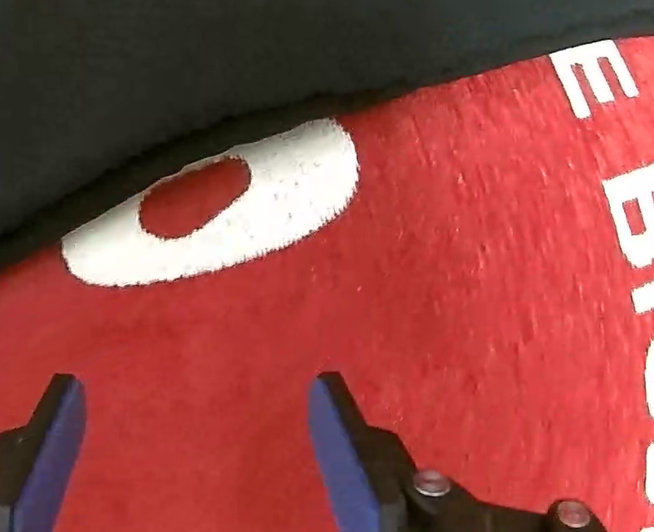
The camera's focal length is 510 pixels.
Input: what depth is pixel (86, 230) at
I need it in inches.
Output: 8 in
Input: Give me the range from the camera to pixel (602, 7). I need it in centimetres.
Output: 17 cm
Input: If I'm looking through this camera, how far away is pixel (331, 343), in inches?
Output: 7 in
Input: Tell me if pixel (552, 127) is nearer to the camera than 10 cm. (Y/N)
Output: N
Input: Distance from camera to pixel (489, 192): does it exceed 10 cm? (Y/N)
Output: Y
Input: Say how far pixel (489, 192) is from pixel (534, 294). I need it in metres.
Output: 0.04 m
